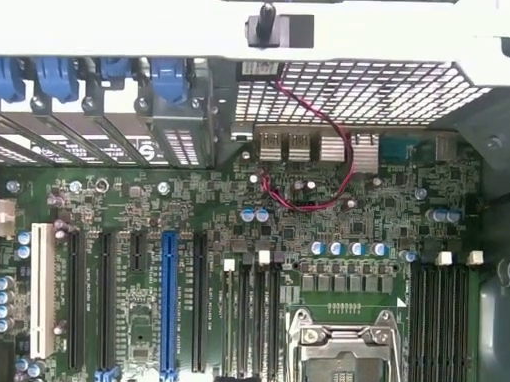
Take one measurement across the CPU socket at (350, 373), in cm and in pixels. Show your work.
True span ≈ 7.6 cm
Edge pixels: (286, 372), (399, 375)
Apparent span = √((399 - 286)² + (375 - 372)²) = 113 px
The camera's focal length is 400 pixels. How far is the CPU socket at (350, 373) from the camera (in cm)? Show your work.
Distance from the camera = focal length × true span / apparent span = 400 × 7.6 / 113 = 26.9 cm
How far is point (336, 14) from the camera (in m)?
0.111
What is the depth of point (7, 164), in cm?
25.7
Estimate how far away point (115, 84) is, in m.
0.152
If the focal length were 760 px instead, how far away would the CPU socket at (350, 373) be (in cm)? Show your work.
Distance from the camera = focal length × true span / apparent span = 760 × 7.6 / 113 = 51.1 cm
